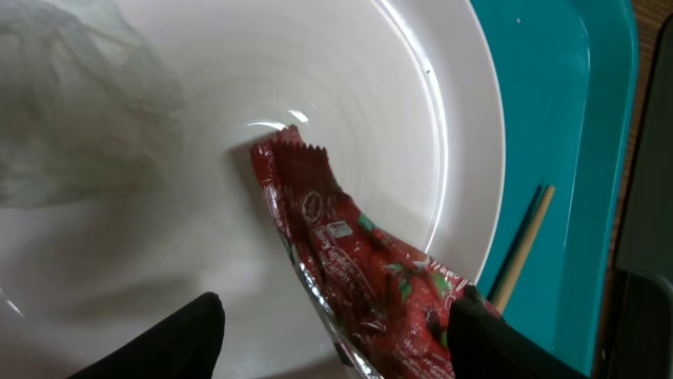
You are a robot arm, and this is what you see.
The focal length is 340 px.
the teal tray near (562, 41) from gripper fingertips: 7.0 in
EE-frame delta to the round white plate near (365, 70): right 0.4 in, up 2.2 in and forward 2.4 in
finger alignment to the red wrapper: right 0.6 in and up 0.1 in
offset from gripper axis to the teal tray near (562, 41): right 4.6 in and up 2.5 in
